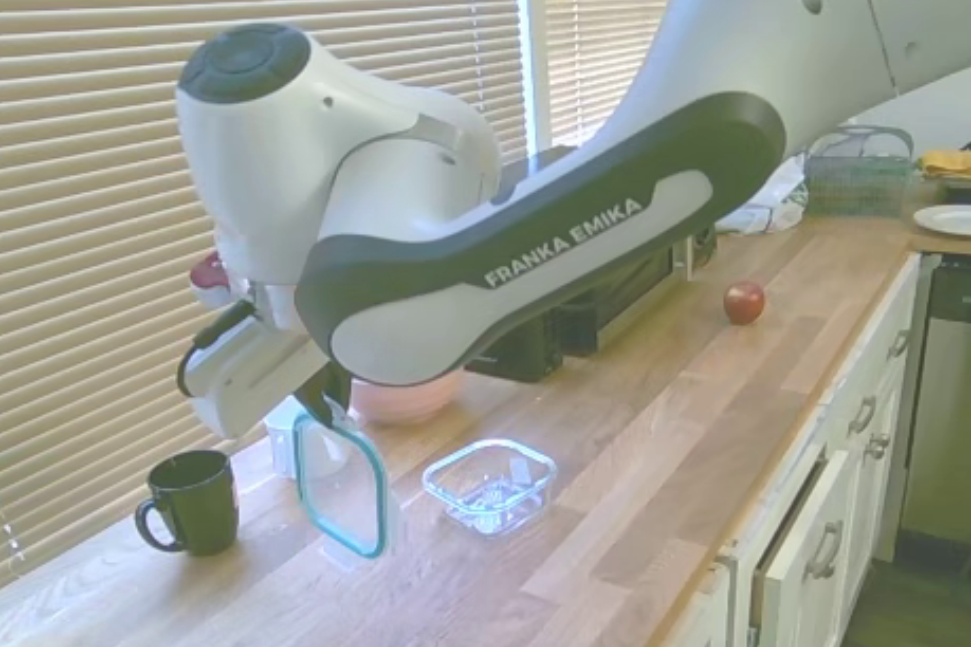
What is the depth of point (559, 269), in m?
0.403
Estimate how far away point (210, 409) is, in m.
0.569
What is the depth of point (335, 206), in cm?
45.5
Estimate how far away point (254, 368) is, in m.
0.571
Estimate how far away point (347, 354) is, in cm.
43.5
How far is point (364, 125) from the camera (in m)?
0.454
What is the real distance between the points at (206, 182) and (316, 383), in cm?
21.3
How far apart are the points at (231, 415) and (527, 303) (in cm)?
26.5
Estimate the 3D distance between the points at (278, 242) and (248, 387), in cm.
12.4
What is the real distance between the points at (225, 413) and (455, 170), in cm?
24.2
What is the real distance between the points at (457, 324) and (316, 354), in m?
0.232
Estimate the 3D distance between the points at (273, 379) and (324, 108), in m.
0.219
